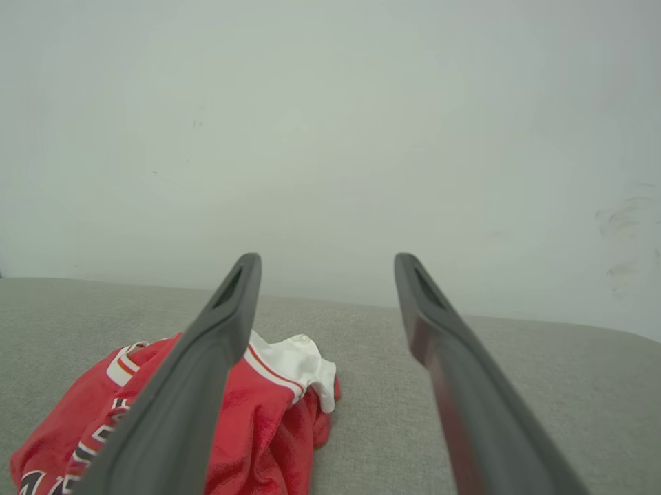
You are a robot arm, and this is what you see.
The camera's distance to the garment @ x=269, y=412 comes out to 21.2 centimeters.
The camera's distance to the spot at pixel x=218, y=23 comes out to 55.7 centimeters.
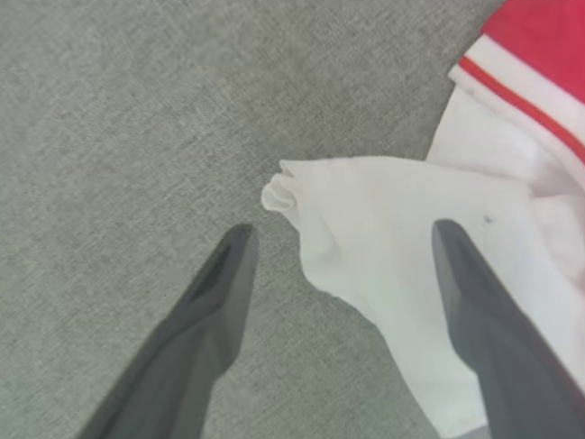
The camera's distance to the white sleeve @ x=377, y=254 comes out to 12.9 centimeters.
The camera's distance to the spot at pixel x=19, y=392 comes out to 18.8 centimeters.
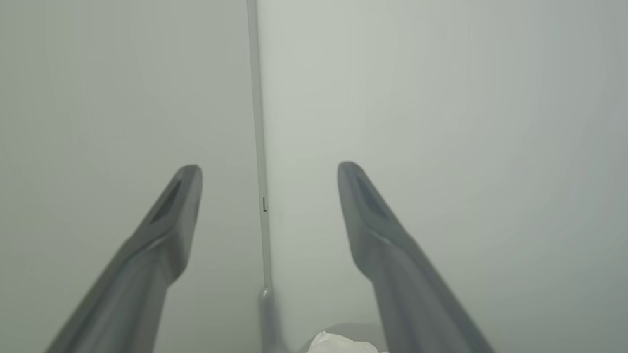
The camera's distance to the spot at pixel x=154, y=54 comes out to 51.6 centimeters.
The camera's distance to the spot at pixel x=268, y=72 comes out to 75.9 centimeters.
